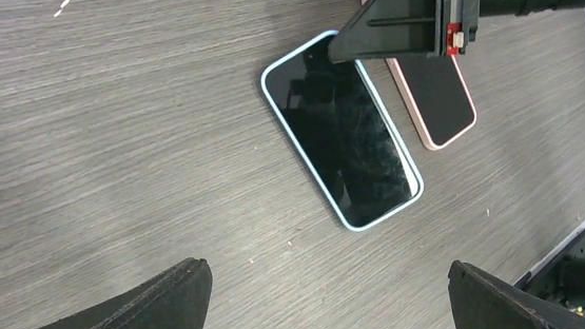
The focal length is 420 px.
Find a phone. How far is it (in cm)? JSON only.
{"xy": [327, 104], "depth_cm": 34.0}
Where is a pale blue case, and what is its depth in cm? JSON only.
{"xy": [270, 99], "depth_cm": 31.8}
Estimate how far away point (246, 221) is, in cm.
31.0
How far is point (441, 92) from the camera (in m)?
0.42
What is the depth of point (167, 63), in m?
0.28
